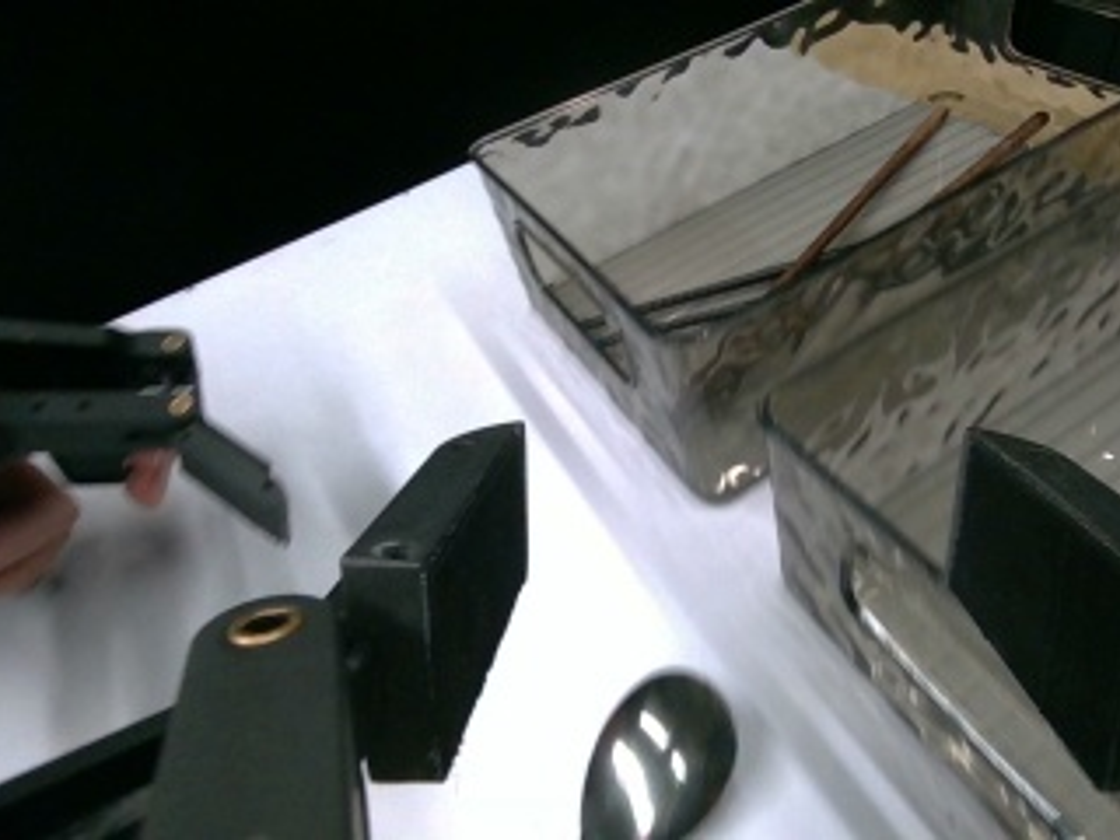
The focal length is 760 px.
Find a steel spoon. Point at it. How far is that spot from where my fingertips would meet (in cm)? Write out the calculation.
Where the fingertips would meet: at (724, 464), depth ~ 11.2 cm
Steel spoon: at (663, 761), depth ~ 18.5 cm
Forward = object depth - fingertip depth = 18.5 - 11.2 = 7.3 cm
Right of the fingertips ~ -0.9 cm
Down from the fingertips ~ 7.7 cm
Distance = sqrt(forward**2 + right**2 + down**2) = sqrt(7.3**2 + (-0.9)**2 + 7.7**2) = 10.6 cm
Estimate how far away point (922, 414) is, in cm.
22.8
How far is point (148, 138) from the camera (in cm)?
44.0
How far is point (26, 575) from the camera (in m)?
0.252
